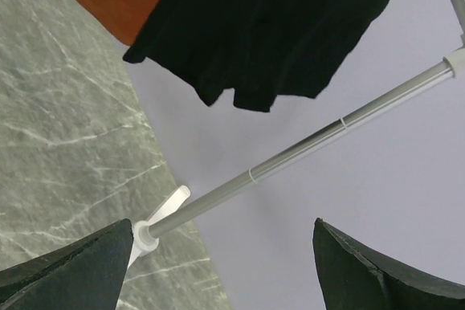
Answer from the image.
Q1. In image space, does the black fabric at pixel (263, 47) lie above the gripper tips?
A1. yes

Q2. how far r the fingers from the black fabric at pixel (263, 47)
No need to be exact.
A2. 32cm

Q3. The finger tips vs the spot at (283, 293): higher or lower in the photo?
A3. higher

